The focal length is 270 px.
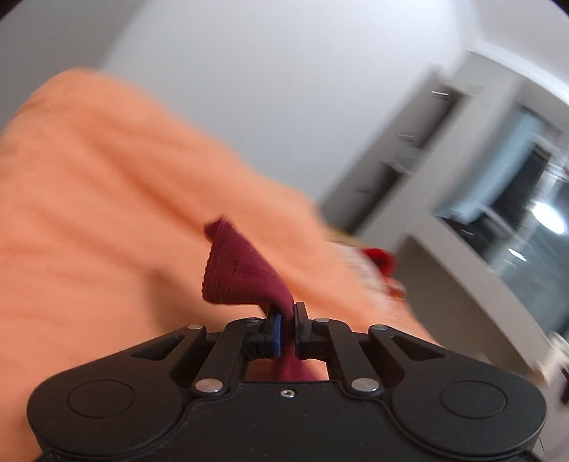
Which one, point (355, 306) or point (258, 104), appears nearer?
point (355, 306)

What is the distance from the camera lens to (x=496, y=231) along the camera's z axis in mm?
1861

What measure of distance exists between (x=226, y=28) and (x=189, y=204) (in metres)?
1.087

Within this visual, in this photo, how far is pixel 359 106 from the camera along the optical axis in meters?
1.495

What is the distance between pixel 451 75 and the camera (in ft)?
5.219

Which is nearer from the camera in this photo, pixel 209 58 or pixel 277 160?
pixel 209 58

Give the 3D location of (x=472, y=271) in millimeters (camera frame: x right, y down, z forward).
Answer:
(1132, 150, 1393)

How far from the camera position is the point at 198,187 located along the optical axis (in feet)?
1.077

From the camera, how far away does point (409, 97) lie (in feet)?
5.280

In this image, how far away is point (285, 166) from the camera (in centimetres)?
158.4

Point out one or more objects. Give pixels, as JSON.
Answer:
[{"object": "orange bed", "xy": [89, 184]}]

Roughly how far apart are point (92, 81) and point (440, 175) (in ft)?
6.313

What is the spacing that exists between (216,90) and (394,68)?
3.847 ft

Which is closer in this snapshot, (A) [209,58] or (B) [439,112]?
(A) [209,58]

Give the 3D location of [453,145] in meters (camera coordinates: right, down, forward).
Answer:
(1.164, -0.738, 1.568)

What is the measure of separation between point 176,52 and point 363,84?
110.4 centimetres

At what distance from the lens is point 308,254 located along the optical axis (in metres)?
0.463

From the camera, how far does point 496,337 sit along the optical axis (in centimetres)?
153.1
